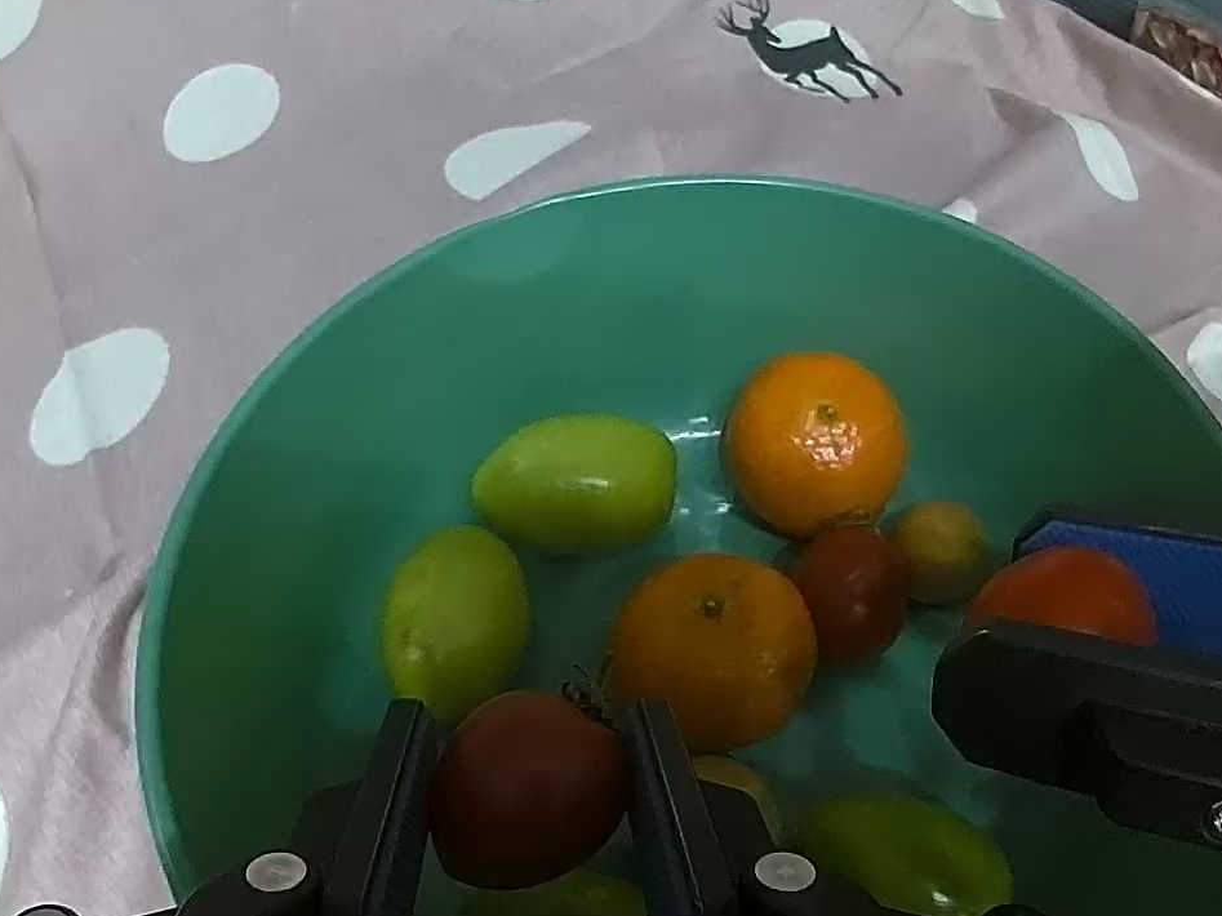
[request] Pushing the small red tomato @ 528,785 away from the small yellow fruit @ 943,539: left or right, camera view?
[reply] left
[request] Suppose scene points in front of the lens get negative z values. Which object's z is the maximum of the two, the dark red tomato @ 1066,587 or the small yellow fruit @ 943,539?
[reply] the dark red tomato
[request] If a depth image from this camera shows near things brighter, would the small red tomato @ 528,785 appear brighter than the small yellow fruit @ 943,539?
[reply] yes
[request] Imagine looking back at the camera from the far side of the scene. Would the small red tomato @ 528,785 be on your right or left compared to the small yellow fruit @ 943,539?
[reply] right
